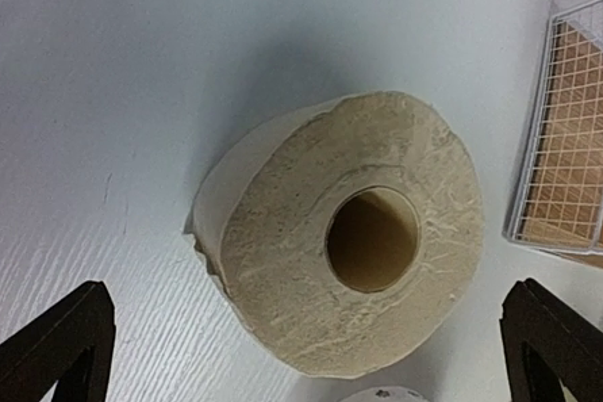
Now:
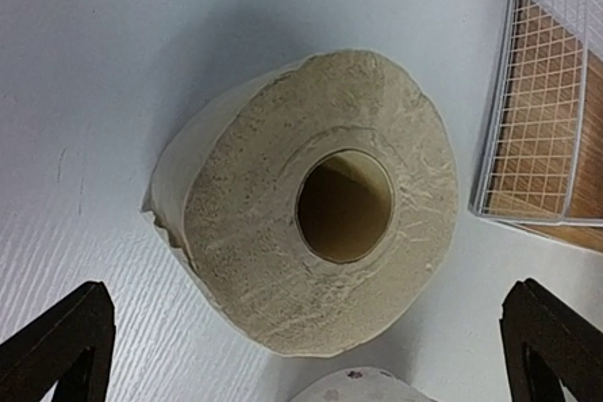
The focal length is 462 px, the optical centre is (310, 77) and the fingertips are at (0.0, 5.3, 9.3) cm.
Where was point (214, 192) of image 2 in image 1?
[249, 225]
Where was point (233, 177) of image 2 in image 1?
[267, 212]
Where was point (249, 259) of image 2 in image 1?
[280, 286]
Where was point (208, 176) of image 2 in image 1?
[244, 211]
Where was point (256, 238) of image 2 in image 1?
[287, 268]
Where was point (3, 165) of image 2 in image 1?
[52, 186]
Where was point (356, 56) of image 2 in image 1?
[387, 97]
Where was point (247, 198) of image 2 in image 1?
[280, 231]
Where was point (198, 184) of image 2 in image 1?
[234, 218]
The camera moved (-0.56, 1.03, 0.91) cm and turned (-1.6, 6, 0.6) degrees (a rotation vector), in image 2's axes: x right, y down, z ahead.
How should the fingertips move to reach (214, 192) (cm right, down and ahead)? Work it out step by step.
In image 1: (249, 225)
Lens distortion: too large to triangulate
Depth ≈ 14.0 cm
Right of the camera = (x - centre x) × depth / focal length = (214 - 310) × 14.0 / 462 = -2.9 cm
Down from the camera = (y - centre y) × depth / focal length = (192 - 77) × 14.0 / 462 = 3.5 cm
From the fingertips = (right, down, depth) - fingertips = (-2.9, 3.5, 14.0) - (0.0, 5.3, 9.3) = (-2.9, -1.8, 4.7) cm
Between the fingers? no
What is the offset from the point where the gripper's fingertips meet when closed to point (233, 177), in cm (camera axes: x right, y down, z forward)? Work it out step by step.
In image 1: (267, 212)
Lens distortion: small
Corrected for the turn = (267, 212) rotated by (1.6, -6, -0.6) degrees = (219, 201)
Shift in y = 201 - 177 = 24 px
Pixels from centre = 201 - 77 = 124 px
Depth = (focal length × move down - pixels from centre × move ahead) / shift = (462 × 1.03 - 124 × 0.91) / 24 = (475.86 - 112.84) / 24 = 363.02 / 24 = 15.1 cm
Right of the camera ≈ -2.6 cm
Down from the camera ≈ 3.4 cm
From the fingertips = (right, down, depth) - fingertips = (-2.6, 3.4, 15.1) - (0.0, 5.3, 9.3) = (-2.6, -1.9, 5.8) cm
Between the fingers? no
